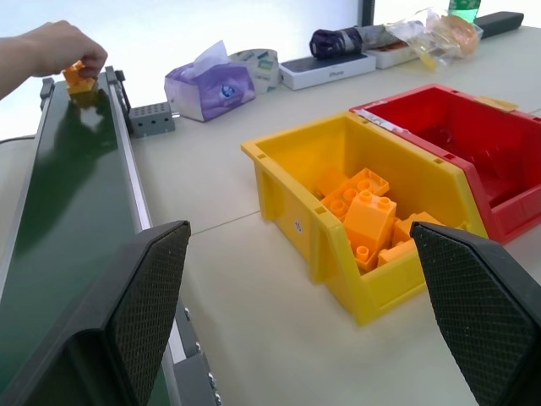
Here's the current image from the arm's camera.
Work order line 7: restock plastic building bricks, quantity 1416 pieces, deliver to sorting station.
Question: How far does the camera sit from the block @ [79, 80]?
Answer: around 49.9 cm

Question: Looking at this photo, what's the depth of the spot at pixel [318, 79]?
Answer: around 61.4 cm

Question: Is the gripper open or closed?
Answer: Open

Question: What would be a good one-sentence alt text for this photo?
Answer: A robot gripper's view of a table with a green conveyor belt, a hand at its far end, and yellow and red bins.

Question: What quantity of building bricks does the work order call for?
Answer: 1416 pieces

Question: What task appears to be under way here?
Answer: Sorting items into bins

